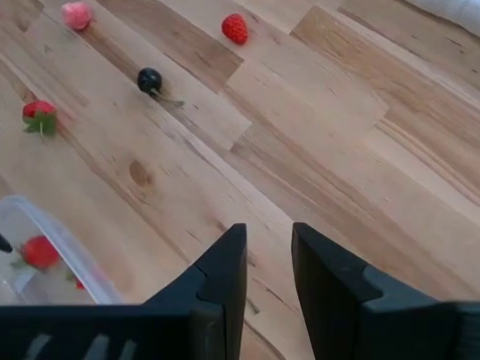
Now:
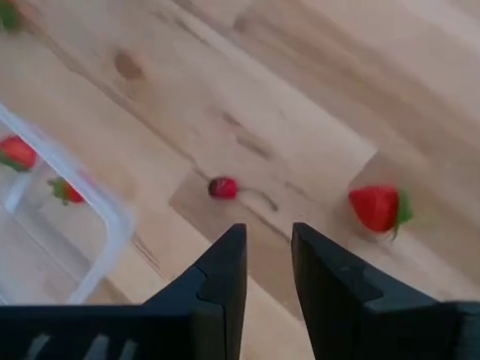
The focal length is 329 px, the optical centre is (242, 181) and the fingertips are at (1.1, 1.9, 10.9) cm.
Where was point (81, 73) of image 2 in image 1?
[101, 176]
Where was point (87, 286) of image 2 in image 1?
out of view
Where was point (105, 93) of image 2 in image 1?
[119, 194]
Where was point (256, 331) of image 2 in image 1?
out of view
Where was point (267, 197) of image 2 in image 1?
[251, 302]
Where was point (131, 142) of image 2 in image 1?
[135, 239]
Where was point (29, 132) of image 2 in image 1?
[49, 225]
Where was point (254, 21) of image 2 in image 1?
[247, 149]
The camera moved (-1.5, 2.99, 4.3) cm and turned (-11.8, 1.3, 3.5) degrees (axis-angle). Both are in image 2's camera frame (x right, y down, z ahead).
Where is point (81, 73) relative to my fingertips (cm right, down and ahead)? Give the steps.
Same point in image 1: (101, 176)
Lens distortion: small
With the camera's turn undone = (101, 176) rotated by (11.8, -1.3, -3.5) degrees = (87, 116)
Disparity in y = 116 - 73 = 43 px
Pixels from centre = 116 - 181 = -65 px
Depth = (focal length * move down - pixels from centre * move ahead) / disparity = (329 * 2.99 - (-65) * 4.3) / 43 = (983.71 - (-279.5)) / 43 = 1263.21 / 43 = 29.4 cm
Right of the camera ≈ -14.5 cm
Down from the camera ≈ -9.7 cm
Offset = (right, down, depth) - fingertips = (-14.5, -9.7, 29.4) - (1.1, 1.9, 10.9) = (-15.6, -11.6, 18.5) cm
Between the fingers? no
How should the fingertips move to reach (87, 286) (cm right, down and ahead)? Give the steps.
Same point in image 1: out of view, so can't triangulate
Estimated depth ≈ 28.5 cm
Right of the camera ≈ -13.6 cm
Down from the camera ≈ 9.1 cm
Offset = (right, down, depth) - fingertips = (-13.6, 9.1, 28.5) - (1.1, 1.9, 10.9) = (-14.7, 7.2, 17.6) cm
Between the fingers? no
